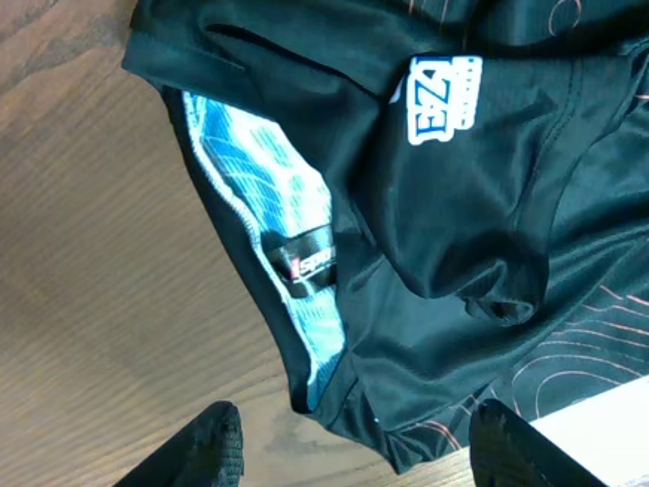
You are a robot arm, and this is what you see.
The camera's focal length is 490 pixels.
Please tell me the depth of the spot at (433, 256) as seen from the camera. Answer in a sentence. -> Seen from the camera, the spot at (433, 256) lies at a depth of 8.1 in.
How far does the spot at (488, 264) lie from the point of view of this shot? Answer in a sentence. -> In camera coordinates, the spot at (488, 264) has a depth of 7.8 in.
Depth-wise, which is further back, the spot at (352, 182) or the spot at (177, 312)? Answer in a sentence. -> From the camera's viewpoint, the farther of the spot at (352, 182) and the spot at (177, 312) is the spot at (177, 312).
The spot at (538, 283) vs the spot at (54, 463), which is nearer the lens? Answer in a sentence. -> Of the spot at (538, 283) and the spot at (54, 463), the one in front from the camera's view is the spot at (538, 283).
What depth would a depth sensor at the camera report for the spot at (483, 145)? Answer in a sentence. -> Judging by eye, the spot at (483, 145) is 7.5 in from the camera.
